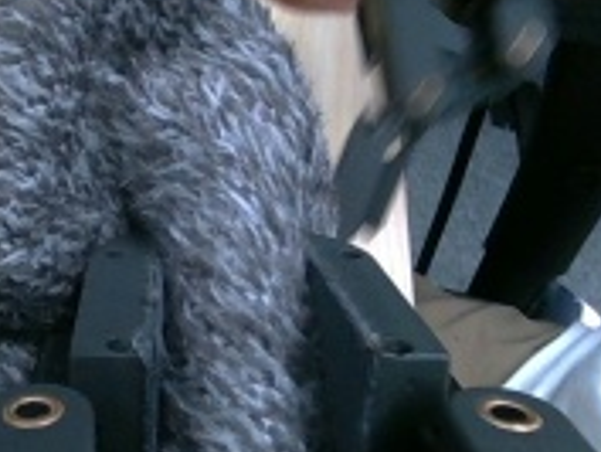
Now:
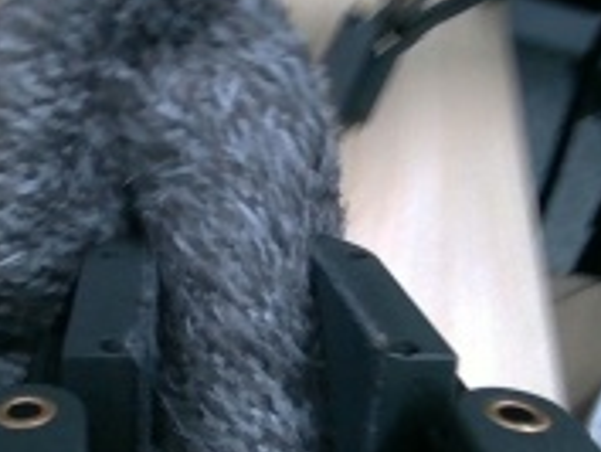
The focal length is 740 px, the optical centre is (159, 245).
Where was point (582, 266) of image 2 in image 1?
[472, 289]
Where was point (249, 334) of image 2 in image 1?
moved
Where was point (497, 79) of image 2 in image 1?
hidden
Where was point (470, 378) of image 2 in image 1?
hidden
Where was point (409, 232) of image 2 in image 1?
hidden
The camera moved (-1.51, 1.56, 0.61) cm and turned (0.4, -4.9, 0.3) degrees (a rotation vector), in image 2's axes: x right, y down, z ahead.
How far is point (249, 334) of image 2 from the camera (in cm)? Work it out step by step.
In image 1: it moved, so can't triangulate
Depth by eye ≈ 8.8 cm
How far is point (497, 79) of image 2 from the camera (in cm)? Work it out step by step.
In image 1: hidden, so can't triangulate
Depth by eye ≈ 32.2 cm
